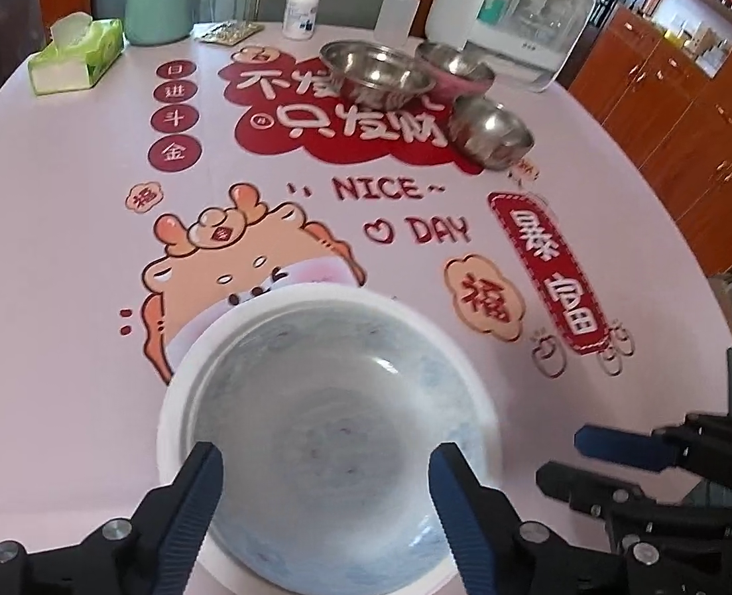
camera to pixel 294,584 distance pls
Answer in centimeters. 17.1 cm from the camera.
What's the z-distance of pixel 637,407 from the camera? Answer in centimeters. Roughly 35.6 cm from the viewpoint.
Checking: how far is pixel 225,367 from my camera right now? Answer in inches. 8.9 in from the camera.
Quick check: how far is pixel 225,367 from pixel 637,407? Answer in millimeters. Looks like 404 mm.
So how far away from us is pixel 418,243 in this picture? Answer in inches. I'd estimate 14.7 in.
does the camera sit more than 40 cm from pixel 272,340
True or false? false
